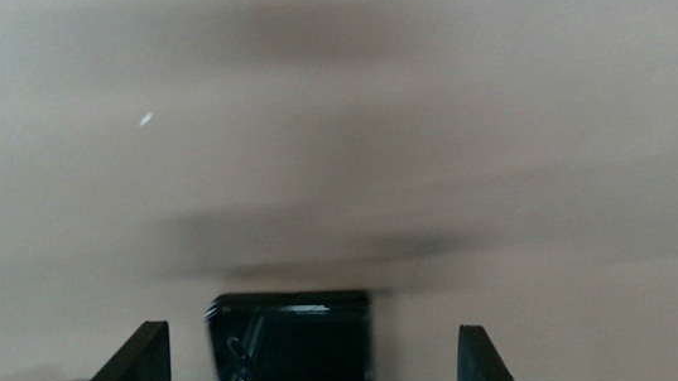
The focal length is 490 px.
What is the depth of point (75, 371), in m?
0.234
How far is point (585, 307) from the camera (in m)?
0.215
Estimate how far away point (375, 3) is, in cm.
17.2
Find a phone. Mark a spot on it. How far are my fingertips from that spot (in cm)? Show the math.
Where the fingertips would meet: pixel (315, 335), depth ≈ 16.4 cm
Phone: pixel (293, 358), depth ≈ 21.5 cm
Ahead = object depth - fingertip depth = 21.5 - 16.4 = 5.1 cm
Right of the fingertips ≈ -1.3 cm
Down from the fingertips ≈ 3.0 cm
Straight-line distance = sqrt(ahead^2 + right^2 + down^2) = sqrt(5.1^2 + (-1.3)^2 + 3.0^2) = 6.1 cm
